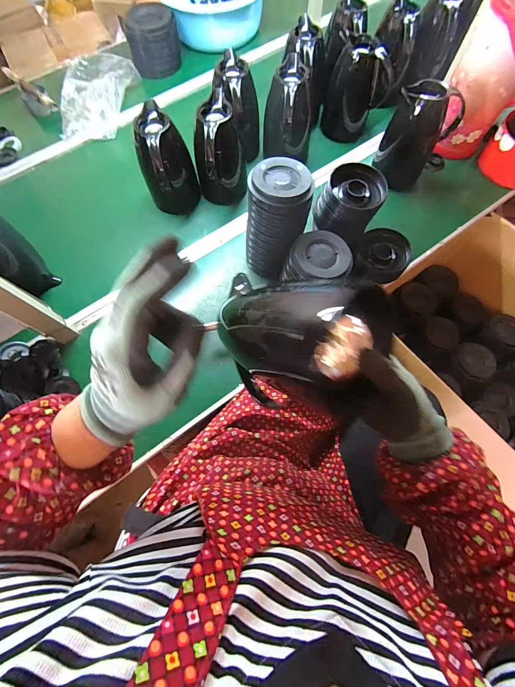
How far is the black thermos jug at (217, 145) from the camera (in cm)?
71.6
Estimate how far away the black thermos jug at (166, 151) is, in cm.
71.4
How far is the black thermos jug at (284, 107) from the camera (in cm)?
76.6
